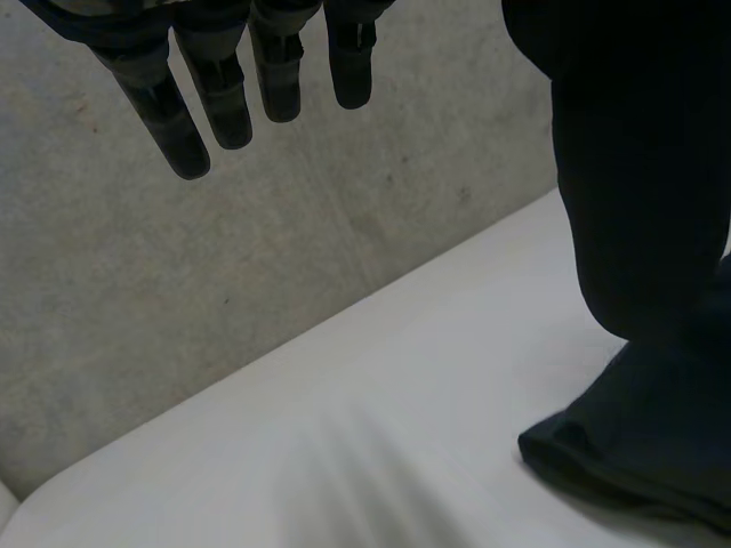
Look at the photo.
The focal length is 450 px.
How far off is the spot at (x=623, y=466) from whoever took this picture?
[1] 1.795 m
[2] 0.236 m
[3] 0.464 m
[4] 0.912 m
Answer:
[2] 0.236 m
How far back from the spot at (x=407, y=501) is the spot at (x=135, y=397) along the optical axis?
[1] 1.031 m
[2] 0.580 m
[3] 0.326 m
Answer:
[3] 0.326 m
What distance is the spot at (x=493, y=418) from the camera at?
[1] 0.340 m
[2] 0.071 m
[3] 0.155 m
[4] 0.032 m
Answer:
[1] 0.340 m
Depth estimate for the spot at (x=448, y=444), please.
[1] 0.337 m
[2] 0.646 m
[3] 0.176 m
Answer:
[1] 0.337 m
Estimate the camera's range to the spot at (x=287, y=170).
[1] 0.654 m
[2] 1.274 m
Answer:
[1] 0.654 m
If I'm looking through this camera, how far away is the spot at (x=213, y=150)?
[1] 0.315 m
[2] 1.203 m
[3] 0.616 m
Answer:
[3] 0.616 m
